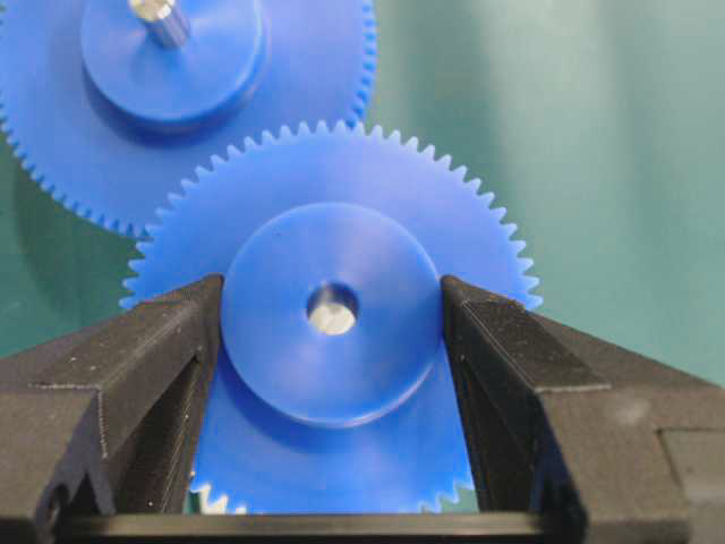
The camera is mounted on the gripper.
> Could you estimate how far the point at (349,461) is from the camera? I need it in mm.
about 165 mm
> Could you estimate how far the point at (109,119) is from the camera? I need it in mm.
about 193 mm
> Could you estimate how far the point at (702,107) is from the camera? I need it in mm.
about 219 mm
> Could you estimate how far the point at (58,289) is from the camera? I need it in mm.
about 240 mm
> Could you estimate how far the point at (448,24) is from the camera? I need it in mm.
about 235 mm
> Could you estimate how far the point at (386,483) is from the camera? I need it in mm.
about 165 mm
